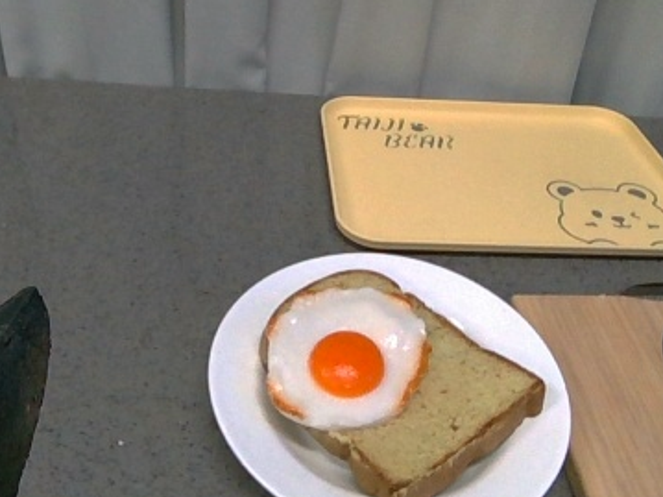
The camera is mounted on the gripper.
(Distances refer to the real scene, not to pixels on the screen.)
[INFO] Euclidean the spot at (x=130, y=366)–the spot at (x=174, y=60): 15.4 in
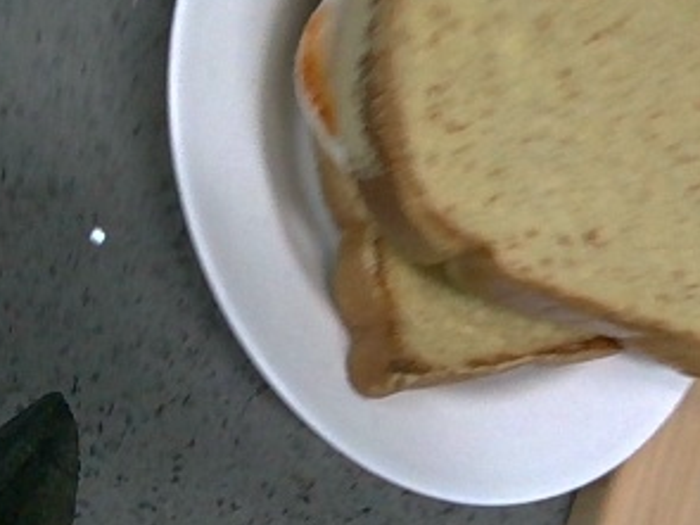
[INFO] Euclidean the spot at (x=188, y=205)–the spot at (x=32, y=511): 4.6 in
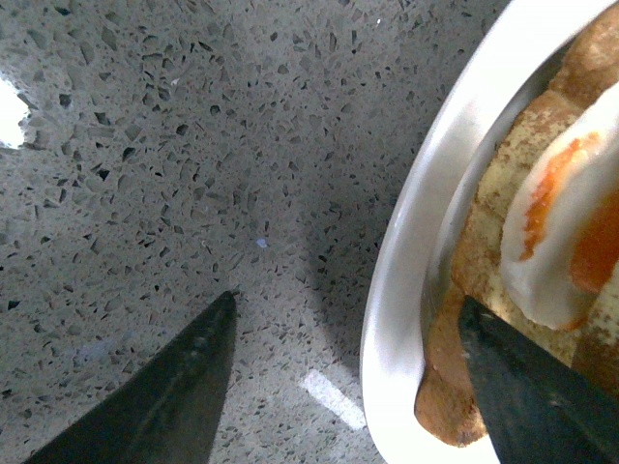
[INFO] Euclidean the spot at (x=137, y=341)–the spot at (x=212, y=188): 1.6 in
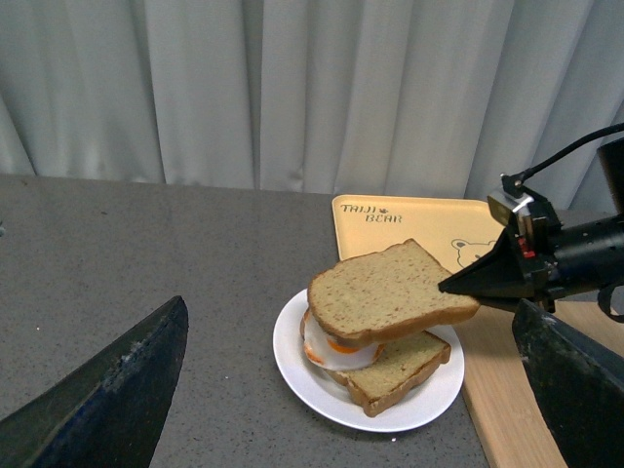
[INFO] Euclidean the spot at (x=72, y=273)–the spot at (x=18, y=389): 7.2 in
